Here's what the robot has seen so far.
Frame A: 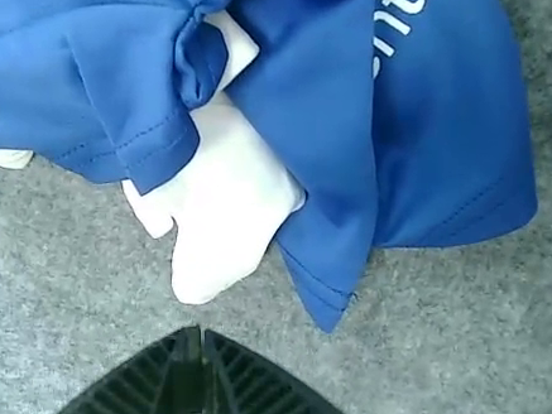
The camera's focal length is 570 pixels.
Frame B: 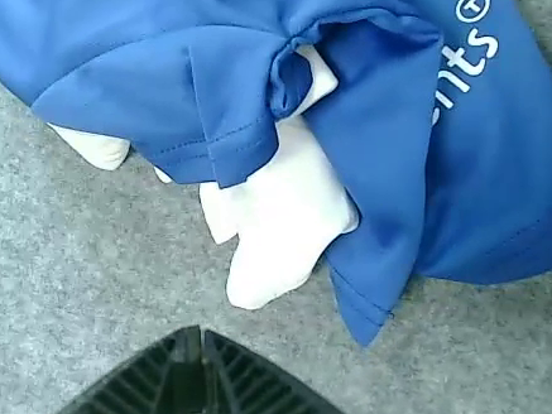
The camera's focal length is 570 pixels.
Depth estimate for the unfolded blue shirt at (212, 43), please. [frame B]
7.5 inches from the camera.

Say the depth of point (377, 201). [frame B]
That's 8.7 inches.

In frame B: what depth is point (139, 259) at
It's about 11.3 inches away.

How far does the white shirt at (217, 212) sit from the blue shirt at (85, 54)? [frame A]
approx 2.9 inches

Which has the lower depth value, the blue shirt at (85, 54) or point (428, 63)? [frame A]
The blue shirt at (85, 54) is nearer the lens.

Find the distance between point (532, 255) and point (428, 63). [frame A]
3.6 inches

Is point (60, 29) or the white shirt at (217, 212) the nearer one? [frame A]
Going with point (60, 29).

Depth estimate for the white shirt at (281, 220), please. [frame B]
Estimated at 9.2 inches.

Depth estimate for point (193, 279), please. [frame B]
Roughly 11.1 inches.

